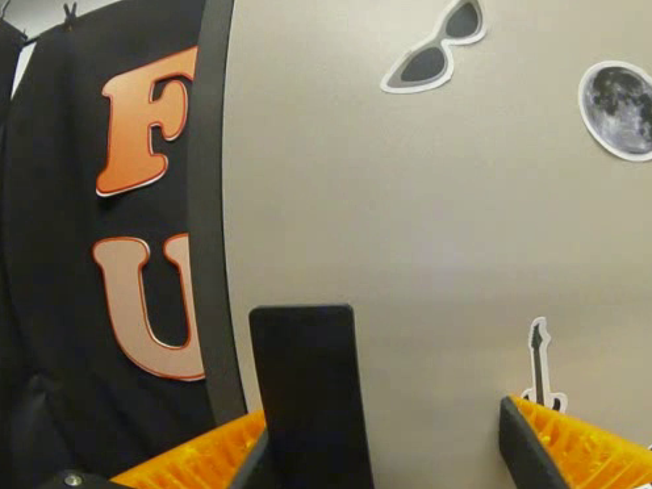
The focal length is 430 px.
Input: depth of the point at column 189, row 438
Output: 67.8cm from the camera.
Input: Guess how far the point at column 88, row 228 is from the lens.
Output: 71.8cm.
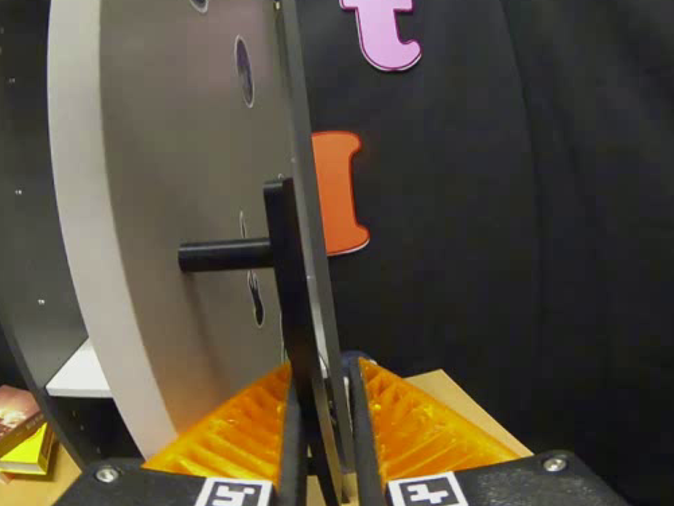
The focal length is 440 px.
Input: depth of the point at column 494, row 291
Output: 99.9cm from the camera.
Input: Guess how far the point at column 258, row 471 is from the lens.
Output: 8.8cm.
